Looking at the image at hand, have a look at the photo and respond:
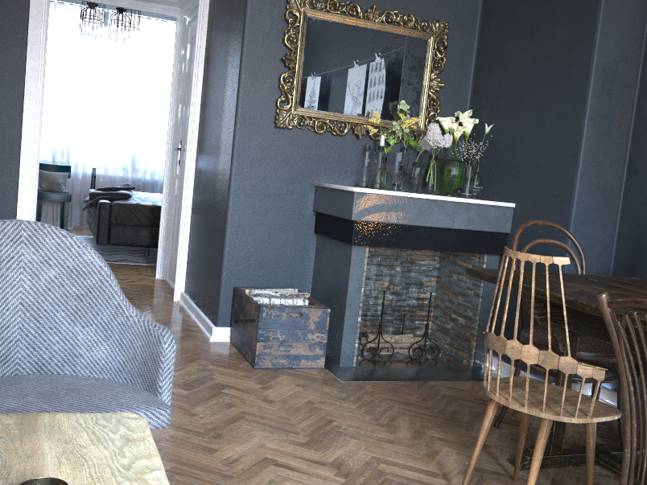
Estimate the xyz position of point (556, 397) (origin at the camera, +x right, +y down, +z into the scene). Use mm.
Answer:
(762, 508, 2322)

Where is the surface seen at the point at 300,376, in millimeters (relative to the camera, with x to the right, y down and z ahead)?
(-115, 676, 3583)

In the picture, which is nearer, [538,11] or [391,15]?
[538,11]

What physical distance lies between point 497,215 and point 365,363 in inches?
43.7

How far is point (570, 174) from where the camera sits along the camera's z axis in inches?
142

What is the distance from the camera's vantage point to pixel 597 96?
354cm

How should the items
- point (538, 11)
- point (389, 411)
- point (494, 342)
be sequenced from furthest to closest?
point (538, 11)
point (389, 411)
point (494, 342)

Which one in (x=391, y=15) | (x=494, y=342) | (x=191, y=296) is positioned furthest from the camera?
(x=191, y=296)

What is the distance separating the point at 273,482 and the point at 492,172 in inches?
100

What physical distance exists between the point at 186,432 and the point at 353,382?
43.7 inches

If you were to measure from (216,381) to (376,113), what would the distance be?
182 centimetres

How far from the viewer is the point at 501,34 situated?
4259 mm

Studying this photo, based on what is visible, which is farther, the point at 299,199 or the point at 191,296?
the point at 191,296

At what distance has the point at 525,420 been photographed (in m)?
2.49

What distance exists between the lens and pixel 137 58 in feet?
30.3

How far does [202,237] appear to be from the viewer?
4.68 m

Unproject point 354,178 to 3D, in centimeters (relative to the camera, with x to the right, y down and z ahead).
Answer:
(19, -39, 433)

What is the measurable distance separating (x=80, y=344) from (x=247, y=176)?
2.25 meters

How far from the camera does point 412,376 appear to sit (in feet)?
12.4

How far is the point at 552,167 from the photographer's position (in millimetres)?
3746

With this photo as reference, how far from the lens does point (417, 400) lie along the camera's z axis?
3381 millimetres

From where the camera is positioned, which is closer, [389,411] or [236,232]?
[389,411]

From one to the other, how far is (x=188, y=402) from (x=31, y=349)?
1.20 m
